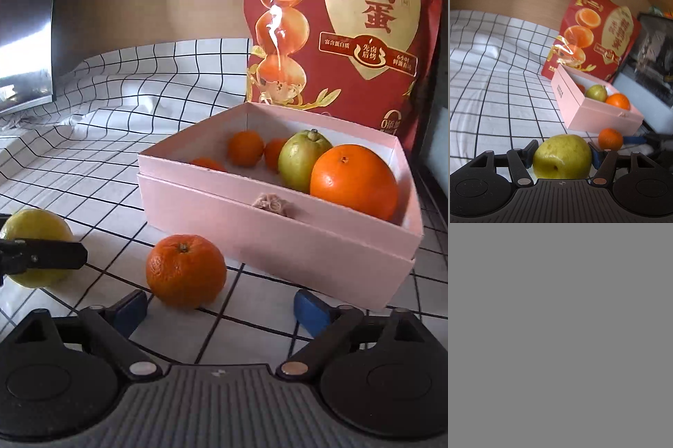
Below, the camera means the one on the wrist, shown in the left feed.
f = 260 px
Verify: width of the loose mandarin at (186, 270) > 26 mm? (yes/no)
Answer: Yes.
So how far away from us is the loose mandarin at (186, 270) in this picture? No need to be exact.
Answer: 0.13 m.
